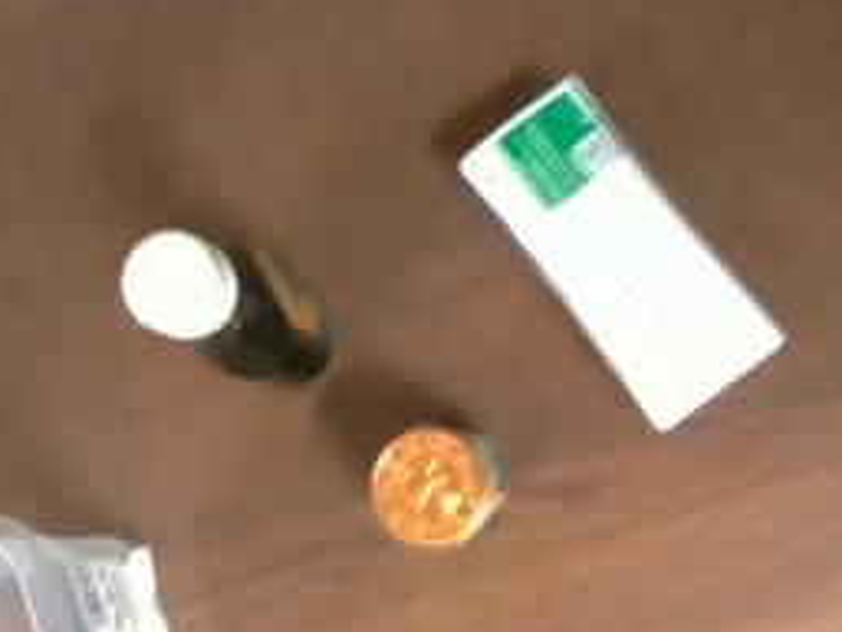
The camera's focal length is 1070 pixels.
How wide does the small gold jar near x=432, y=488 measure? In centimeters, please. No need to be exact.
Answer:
5 centimeters
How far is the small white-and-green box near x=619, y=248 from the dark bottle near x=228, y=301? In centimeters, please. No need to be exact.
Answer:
15 centimeters
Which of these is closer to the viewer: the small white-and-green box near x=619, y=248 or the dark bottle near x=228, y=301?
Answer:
The dark bottle
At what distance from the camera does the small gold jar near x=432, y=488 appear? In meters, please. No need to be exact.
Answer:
0.36 meters
